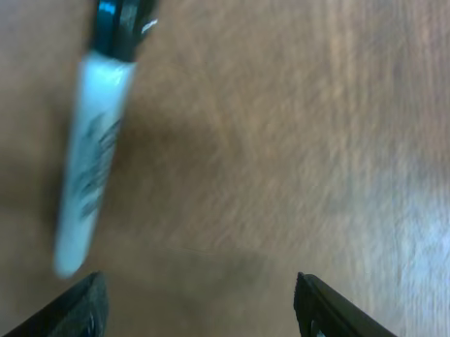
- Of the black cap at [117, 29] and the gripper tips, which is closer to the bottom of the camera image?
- The gripper tips
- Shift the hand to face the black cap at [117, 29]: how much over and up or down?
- Left 2.2 cm; up 7.1 cm
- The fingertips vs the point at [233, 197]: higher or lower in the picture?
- Lower
